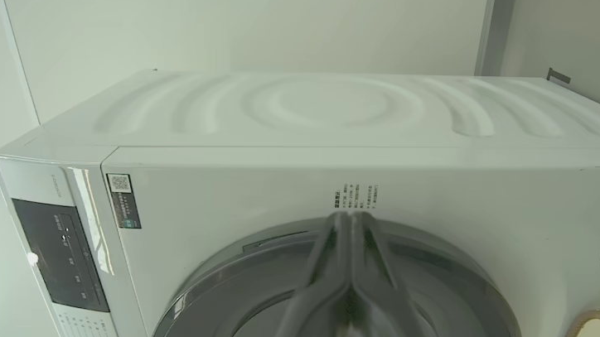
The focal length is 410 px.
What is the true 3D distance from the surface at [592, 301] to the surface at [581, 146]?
187 mm
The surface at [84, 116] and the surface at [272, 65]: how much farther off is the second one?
423 mm
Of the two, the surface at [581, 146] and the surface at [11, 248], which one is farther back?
the surface at [11, 248]
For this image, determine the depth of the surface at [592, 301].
437 mm
